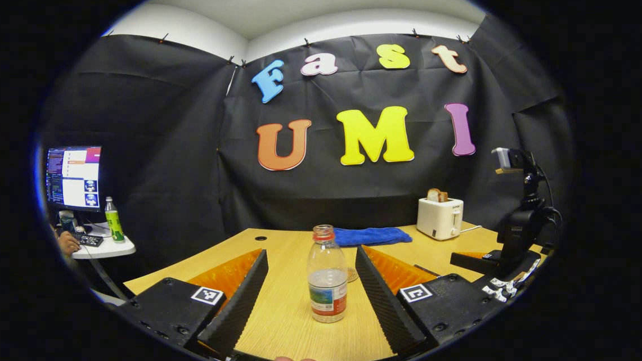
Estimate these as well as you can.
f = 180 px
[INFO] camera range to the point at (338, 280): 7.9 in
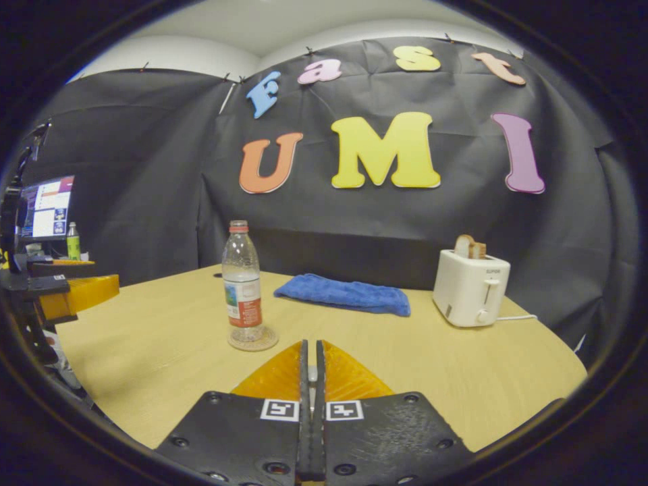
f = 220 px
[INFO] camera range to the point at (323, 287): 23.9 in
